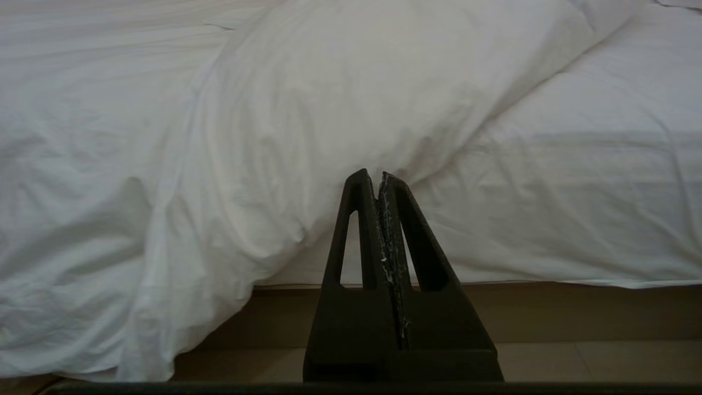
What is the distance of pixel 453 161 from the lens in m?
0.42

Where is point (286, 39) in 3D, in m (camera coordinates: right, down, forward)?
(-0.076, -0.187, 0.416)

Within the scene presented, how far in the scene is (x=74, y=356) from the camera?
0.44 meters

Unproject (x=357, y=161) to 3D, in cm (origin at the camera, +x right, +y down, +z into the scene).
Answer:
(0.6, -3.8, 36.2)

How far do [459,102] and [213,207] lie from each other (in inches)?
11.10

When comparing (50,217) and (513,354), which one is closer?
(50,217)

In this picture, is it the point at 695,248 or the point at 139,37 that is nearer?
the point at 695,248

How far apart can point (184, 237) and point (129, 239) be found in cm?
10.5

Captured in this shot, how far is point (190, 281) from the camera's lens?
37.4 centimetres

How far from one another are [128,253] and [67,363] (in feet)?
0.53

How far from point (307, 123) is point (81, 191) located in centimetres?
27.9

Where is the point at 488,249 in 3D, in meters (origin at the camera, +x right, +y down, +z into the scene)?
(0.186, 0.070, 0.473)

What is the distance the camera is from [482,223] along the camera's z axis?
1.489 ft

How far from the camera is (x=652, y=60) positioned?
517mm

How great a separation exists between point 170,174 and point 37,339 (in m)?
0.28

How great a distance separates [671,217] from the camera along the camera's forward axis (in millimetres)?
433

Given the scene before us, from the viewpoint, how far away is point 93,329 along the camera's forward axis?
0.43 m

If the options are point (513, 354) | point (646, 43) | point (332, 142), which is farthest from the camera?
point (513, 354)

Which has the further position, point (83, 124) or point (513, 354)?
point (513, 354)

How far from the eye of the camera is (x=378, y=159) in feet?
1.20

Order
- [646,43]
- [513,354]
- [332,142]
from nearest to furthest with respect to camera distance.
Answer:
[332,142] → [646,43] → [513,354]

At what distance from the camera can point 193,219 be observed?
36.5 centimetres

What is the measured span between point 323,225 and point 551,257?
321 mm
